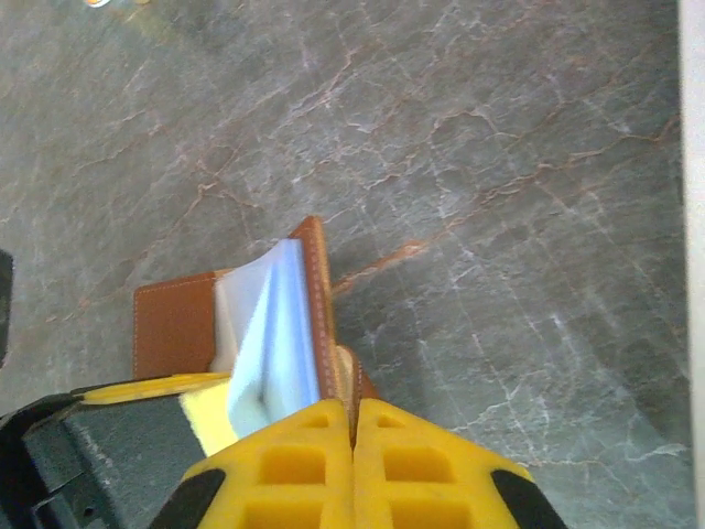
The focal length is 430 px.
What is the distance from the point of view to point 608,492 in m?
0.123

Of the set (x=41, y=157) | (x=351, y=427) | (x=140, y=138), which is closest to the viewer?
(x=351, y=427)

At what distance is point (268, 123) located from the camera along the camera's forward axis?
216 millimetres

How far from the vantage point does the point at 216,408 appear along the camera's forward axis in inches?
6.13

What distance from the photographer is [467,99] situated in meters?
0.163

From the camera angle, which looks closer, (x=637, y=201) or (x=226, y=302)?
(x=637, y=201)

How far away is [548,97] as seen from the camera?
0.484ft

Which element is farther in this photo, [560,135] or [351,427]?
[560,135]

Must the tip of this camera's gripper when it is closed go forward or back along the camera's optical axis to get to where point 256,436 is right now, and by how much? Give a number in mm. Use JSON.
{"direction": "back", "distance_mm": 19}

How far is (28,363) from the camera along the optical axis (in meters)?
0.308

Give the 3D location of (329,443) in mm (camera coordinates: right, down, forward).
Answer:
(-5, 30, 72)

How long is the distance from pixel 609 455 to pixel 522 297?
52 millimetres

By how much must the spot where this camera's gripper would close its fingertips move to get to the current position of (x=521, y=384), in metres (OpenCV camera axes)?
(0.053, 0.005, 0.046)

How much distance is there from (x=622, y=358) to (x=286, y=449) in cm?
10.6

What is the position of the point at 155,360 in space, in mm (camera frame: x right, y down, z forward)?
(-107, 53, 229)

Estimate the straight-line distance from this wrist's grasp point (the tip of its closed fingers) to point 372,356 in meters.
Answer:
0.075

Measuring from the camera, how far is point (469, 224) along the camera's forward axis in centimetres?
15.6

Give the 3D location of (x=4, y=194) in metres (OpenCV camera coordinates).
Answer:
(-0.305, -0.058, 0.370)

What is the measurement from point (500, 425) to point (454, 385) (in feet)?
0.064

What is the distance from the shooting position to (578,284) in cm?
13.5

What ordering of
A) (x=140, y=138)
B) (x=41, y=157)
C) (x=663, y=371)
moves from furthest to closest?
(x=41, y=157), (x=140, y=138), (x=663, y=371)

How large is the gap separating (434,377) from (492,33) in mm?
130

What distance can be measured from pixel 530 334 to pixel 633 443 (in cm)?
4.0

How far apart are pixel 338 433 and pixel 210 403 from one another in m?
0.096

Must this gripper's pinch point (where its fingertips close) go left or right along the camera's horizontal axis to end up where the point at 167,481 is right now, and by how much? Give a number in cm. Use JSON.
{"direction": "left", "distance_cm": 6.4}

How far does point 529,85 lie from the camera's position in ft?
0.497

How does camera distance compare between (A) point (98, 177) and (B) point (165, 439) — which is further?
(A) point (98, 177)
